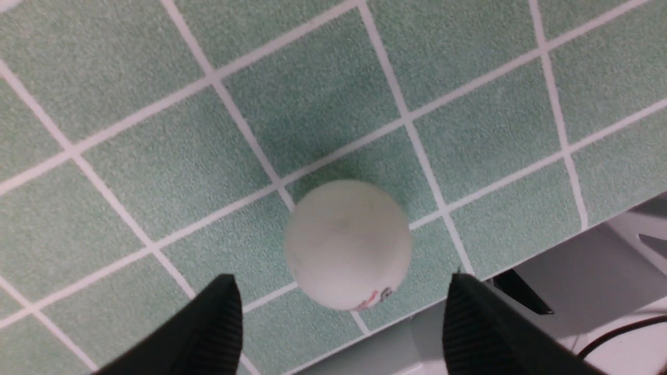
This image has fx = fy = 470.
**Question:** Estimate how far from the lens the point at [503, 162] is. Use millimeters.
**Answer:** 165 millimeters

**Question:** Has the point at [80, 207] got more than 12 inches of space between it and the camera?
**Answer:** nope

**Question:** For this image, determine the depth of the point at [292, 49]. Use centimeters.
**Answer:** 13.6 centimeters

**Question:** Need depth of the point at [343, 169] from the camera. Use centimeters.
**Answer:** 15.6 centimeters

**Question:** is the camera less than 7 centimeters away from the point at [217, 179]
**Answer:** nope

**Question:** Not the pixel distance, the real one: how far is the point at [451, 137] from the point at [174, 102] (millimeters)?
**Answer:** 88 millimeters

